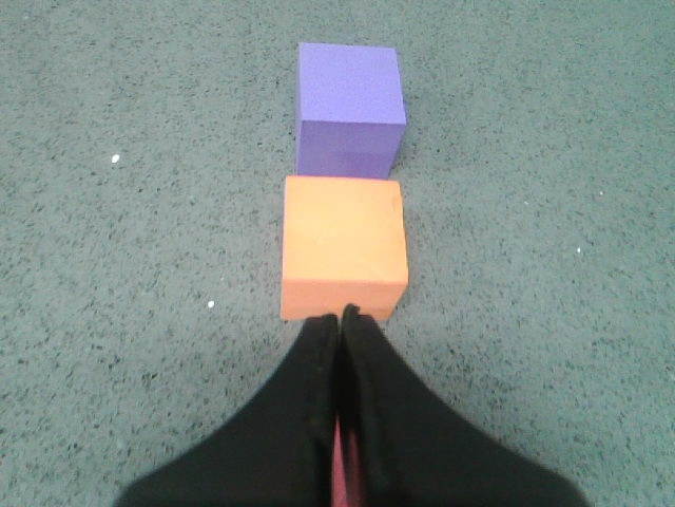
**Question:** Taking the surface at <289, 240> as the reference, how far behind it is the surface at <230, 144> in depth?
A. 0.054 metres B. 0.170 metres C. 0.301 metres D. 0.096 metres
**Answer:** D

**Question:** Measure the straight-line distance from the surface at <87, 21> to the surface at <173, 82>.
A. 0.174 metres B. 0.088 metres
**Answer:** B

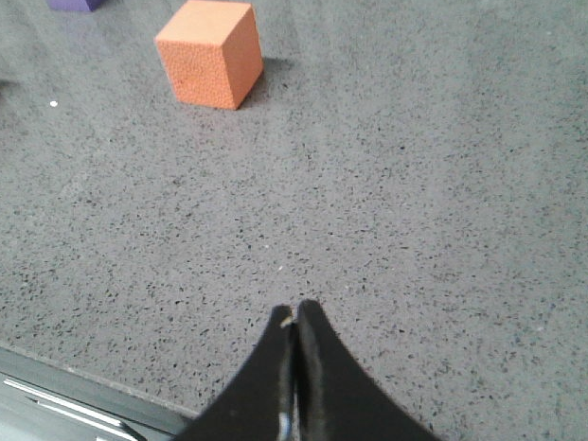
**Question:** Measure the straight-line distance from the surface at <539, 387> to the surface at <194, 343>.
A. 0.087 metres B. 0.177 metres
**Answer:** B

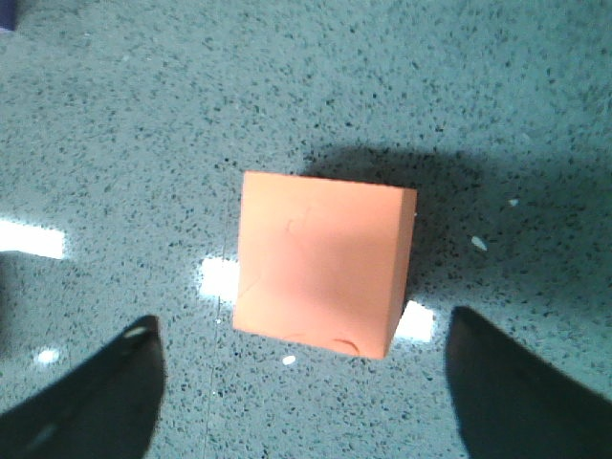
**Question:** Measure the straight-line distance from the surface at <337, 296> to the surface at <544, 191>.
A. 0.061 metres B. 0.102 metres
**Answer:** B

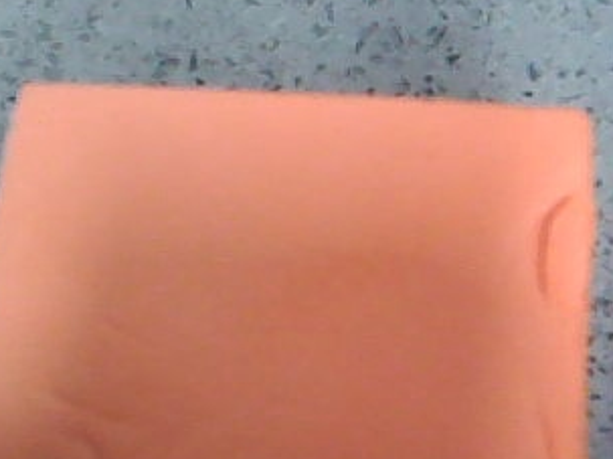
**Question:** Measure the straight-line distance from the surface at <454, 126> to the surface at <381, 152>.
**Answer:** 0.008 metres

